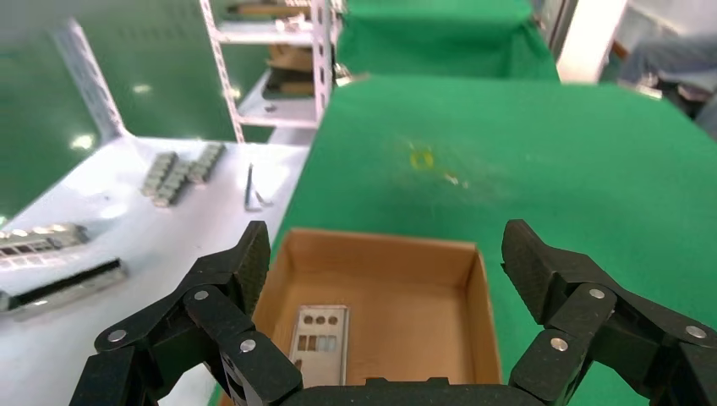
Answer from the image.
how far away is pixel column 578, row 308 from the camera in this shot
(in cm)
I'd say 9.9 cm.
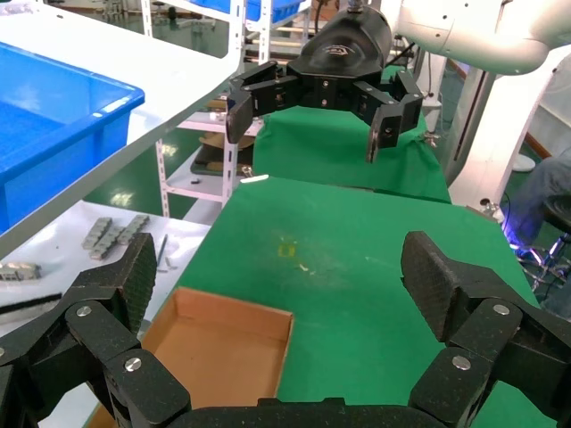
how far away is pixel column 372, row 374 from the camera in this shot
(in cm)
I'd say 54.7 cm.
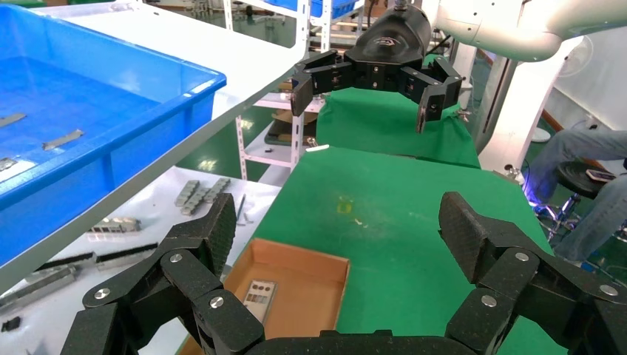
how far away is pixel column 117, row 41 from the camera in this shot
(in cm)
I'd say 44.1 cm.
